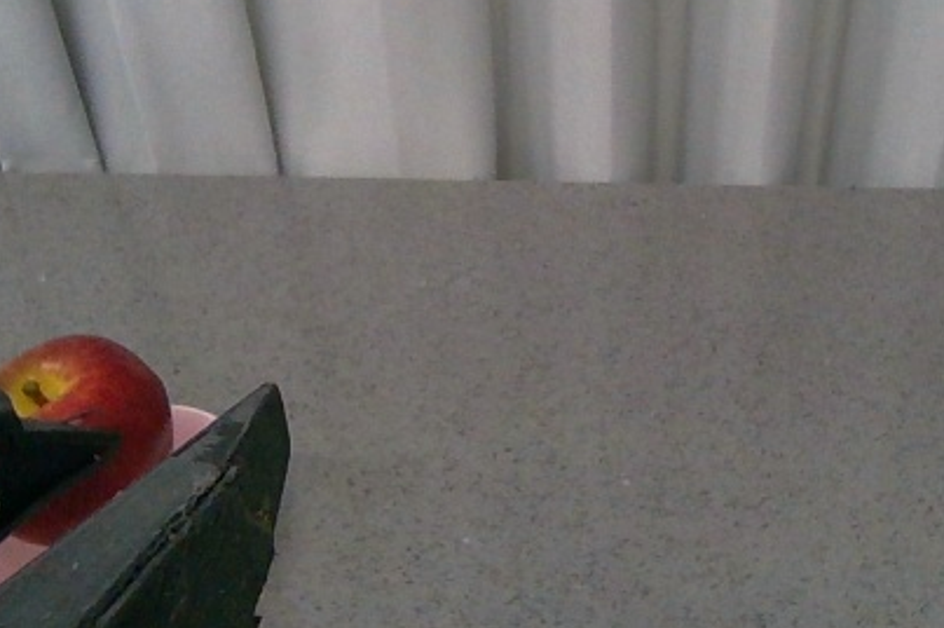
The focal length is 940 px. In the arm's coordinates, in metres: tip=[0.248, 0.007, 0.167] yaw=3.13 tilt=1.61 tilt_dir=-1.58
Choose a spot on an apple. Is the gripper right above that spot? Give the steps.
Apple: at (76, 380)
Where the gripper would land: below the picture
Error right in the picture ≈ -0.214 m
Error up in the picture ≈ 0.216 m
Picture right, in the arm's axes = (cos(yaw), sin(yaw)) = (cos(3.13), sin(3.13)) = (-1.000, 0.012)
Picture up, in the arm's axes = (-sin(yaw), cos(yaw)) = (-0.012, -1.000)
Move = error right * picture right + error up * picture up = -0.214 * (-1.000, 0.012) + 0.216 * (-0.012, -1.000) = (0.211, -0.219) m
New position = tip + move = (0.248, 0.007) + (0.211, -0.219) = (0.459, -0.212) m
Distance to move = sqrt(0.211^2 + (-0.219)^2) = 0.304 m
Lined up (within 0.02 m)? 0.304 >= 0.02, so no
